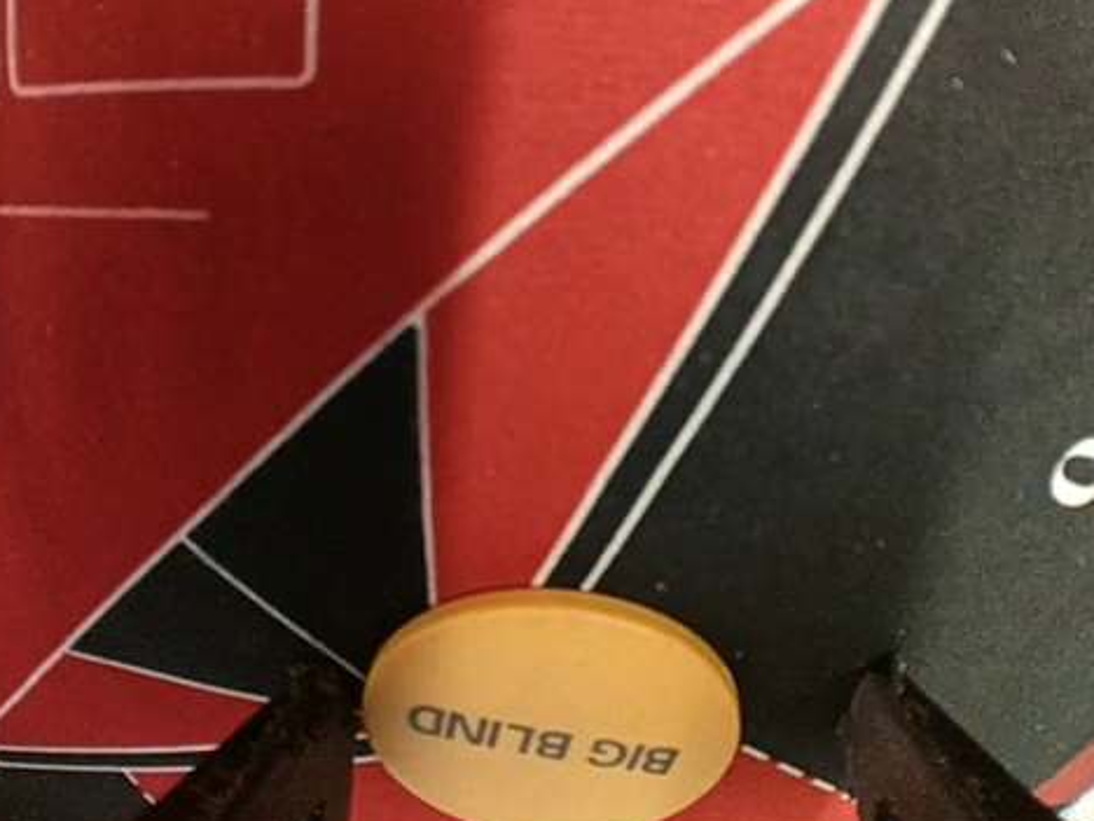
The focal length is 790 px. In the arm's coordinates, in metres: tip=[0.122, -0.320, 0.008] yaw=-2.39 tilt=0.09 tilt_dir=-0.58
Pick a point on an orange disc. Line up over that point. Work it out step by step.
Orange disc: pixel (552, 716)
Spot straight below the gripper: (600, 716)
Error right in the picture ≈ -0.006 m
Error up in the picture ≈ 0.005 m
Picture right, in the arm's axes = (cos(yaw), sin(yaw)) = (cos(-2.39), sin(-2.39)) = (-0.731, -0.683)
Picture up, in the arm's axes = (-sin(yaw), cos(yaw)) = (0.683, -0.731)
Move = error right × picture right + error up × picture up = -0.006 × (-0.731, -0.683) + 0.005 × (0.683, -0.731) = (0.008, 0.000) m
New position = tip + move = (0.122, -0.320) + (0.008, 0.000) = (0.130, -0.320) m
Length of the move = √(0.008² + 0.000²) = 0.008 m
Lined up before moving (within 0.02 m)? 0.008 < 0.02, so yes
